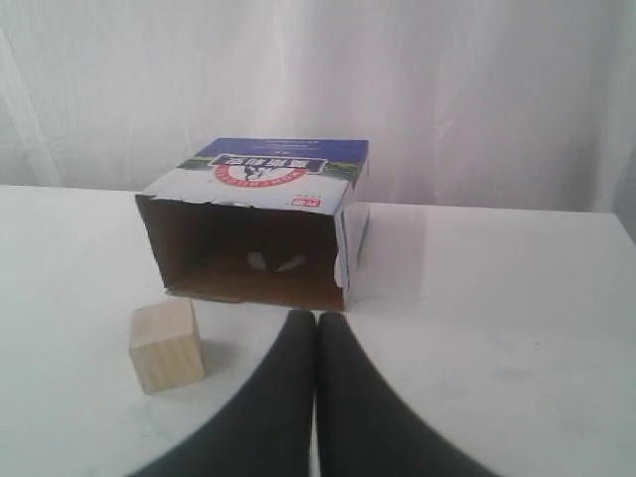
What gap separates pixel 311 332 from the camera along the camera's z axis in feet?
0.336

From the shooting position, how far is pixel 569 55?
73.2 cm

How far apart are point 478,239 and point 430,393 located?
29.3 centimetres

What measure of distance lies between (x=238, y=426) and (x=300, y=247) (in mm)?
636

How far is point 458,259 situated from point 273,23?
18.89 inches

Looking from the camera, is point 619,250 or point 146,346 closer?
point 146,346

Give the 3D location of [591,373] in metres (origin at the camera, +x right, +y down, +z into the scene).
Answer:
(0.262, 0.148, 0.471)

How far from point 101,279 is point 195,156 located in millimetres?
212

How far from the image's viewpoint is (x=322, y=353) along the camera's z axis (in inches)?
3.71

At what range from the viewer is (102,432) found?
0.454 m

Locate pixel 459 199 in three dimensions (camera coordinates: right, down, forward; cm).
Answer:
(25.5, -3.3, 87.6)

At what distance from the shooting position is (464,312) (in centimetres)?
56.1

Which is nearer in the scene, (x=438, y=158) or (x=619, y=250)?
(x=619, y=250)

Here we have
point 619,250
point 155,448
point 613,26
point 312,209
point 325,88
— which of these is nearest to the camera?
point 155,448

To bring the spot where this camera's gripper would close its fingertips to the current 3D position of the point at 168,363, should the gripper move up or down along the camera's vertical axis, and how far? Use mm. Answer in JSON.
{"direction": "down", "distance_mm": 109}

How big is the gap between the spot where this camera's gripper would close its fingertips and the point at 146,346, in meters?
0.388

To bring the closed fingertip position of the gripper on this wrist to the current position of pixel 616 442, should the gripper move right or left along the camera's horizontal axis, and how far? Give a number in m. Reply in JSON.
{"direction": "right", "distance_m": 0.247}

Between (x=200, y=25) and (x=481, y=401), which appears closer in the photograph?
(x=481, y=401)

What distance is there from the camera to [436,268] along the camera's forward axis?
2.096ft

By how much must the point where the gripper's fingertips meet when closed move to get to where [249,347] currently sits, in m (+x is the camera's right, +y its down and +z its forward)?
(-0.072, 0.110, 0.416)

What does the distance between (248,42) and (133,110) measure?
292 millimetres

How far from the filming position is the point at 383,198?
2.989 feet

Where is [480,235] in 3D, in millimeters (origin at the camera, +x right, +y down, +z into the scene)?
(235, 25, 706)

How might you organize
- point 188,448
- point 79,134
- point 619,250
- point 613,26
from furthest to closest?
point 79,134 → point 613,26 → point 619,250 → point 188,448

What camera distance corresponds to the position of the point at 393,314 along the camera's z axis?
566mm

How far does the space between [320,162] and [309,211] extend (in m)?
0.143

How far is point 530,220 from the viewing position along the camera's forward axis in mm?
733
